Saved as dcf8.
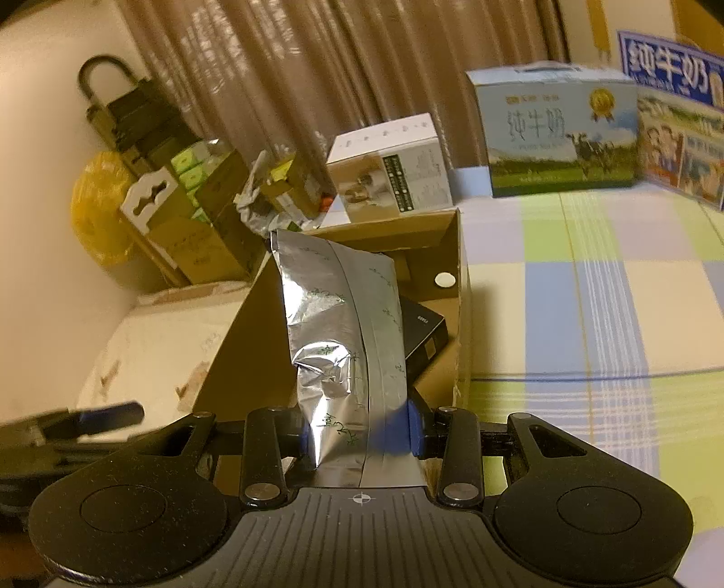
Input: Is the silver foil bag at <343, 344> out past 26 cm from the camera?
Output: No.
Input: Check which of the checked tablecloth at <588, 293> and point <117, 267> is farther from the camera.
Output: Point <117, 267>.
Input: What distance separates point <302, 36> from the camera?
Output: Roughly 106.9 cm.
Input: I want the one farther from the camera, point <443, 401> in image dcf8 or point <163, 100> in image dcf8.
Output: Point <163, 100> in image dcf8.
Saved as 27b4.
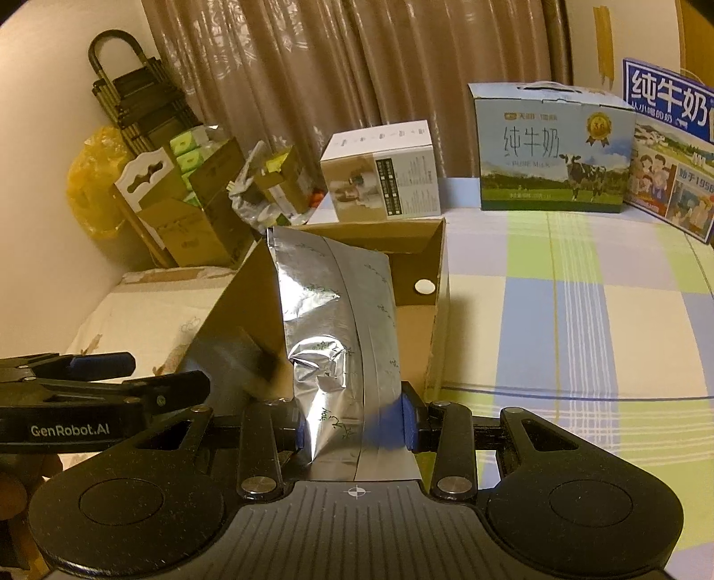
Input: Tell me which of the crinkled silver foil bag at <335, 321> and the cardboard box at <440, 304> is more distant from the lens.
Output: The cardboard box.
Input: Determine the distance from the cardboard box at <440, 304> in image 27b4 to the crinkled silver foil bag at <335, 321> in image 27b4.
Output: Roughly 16.8 cm.
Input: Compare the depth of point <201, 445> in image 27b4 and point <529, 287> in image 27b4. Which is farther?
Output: Point <529, 287> in image 27b4.
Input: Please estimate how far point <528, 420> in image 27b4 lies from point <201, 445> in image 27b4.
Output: Roughly 8.6 cm.
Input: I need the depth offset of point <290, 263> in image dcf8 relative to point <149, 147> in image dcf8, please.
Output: Roughly -117.1 cm.
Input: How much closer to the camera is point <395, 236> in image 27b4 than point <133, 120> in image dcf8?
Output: 86.4 cm.
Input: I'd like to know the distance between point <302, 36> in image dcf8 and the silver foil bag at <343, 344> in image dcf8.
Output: Roughly 154.2 cm.
